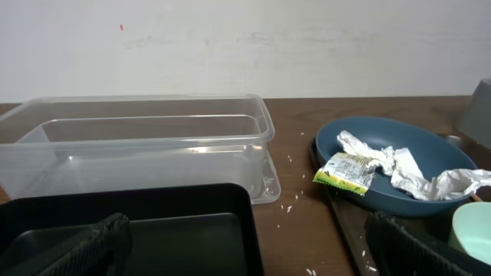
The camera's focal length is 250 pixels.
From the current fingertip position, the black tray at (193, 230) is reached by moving 6.1cm to the left, 14.6cm down and 13.7cm forward.
